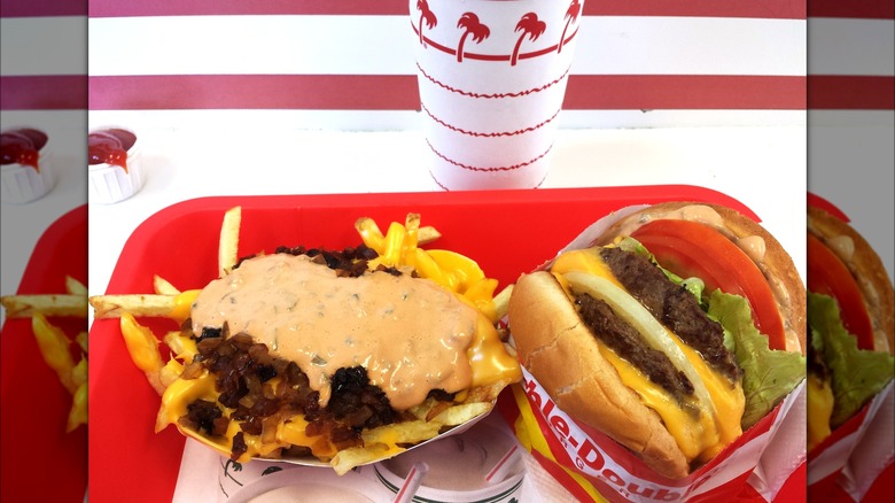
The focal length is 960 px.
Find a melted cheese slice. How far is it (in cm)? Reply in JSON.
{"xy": [659, 400], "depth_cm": 35.7}
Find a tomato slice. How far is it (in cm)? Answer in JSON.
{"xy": [715, 268], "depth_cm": 39.7}
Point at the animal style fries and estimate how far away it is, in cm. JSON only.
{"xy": [296, 362], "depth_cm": 41.1}
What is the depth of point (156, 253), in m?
0.480
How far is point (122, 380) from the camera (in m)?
0.425
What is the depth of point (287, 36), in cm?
56.4
